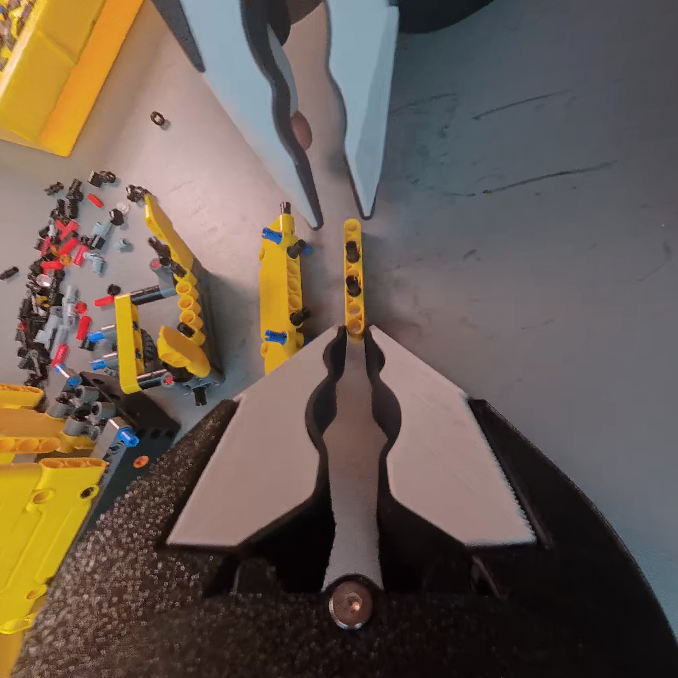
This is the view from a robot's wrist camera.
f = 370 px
Point x=338, y=346 — depth? Measure in inches. No need to be exact. Tell me briefly.
Answer:
Roughly 5 inches from the viewpoint.
What is the distance between the camera and point x=364, y=372? Measure in inches. No need to be exact. Tell me briefly.
Answer:
6 inches or so.
how far apart point x=364, y=372 and point x=67, y=182
Measure in inches. No need to be exact. Tell me briefly.
Answer:
My estimate is 12 inches.
Between point x=338, y=346 and point x=600, y=298, what's the distance? Measure in inches. No need to be exact. Tell me briefly.
Answer:
Estimated: 4 inches.
Which is the more faraway one, point x=161, y=82 or point x=211, y=222? Tell me briefly.
Answer:
Point x=161, y=82 is further away.
Please determine how far apart point x=523, y=432 and point x=161, y=82 are. Measure in inches. No need to be exact. Tell me briefly.
Answer:
I'd say 13 inches.
how far away is point x=600, y=298 from the camera in this shot
Measure in inches. No need to be exact. Tell me briefly.
Answer:
Around 5 inches.
Can you tell how far point x=67, y=182 is from the camera? Measure in inches. No need to be exact. Tell me briefly.
Answer:
Somewhere near 12 inches.
